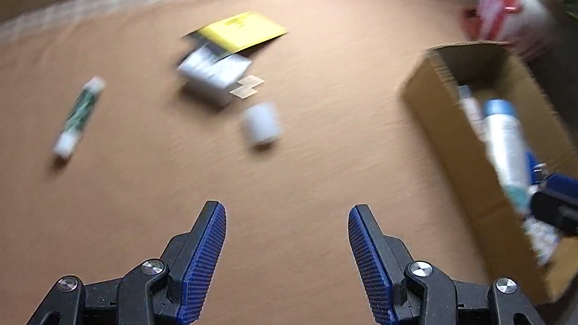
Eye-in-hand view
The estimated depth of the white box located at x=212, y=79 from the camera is 23.9 centimeters.
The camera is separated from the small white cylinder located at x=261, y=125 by 23.9 centimeters.
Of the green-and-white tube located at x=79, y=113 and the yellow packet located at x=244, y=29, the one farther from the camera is the yellow packet.
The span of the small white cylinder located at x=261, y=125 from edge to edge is 3.1 centimeters.
